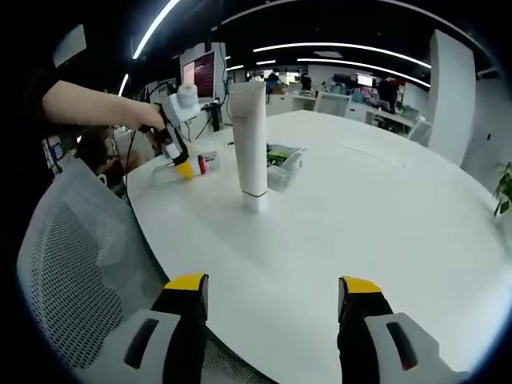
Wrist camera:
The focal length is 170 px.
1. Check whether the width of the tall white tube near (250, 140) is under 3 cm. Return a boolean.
False
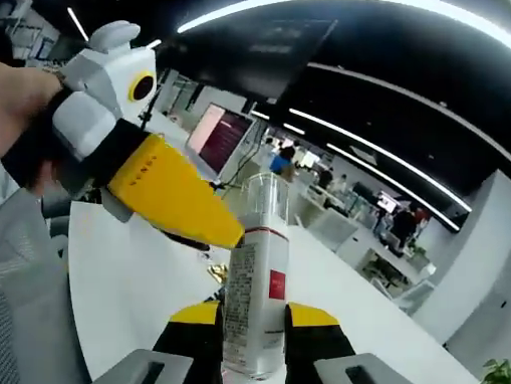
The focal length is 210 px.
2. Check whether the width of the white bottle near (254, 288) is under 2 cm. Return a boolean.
False
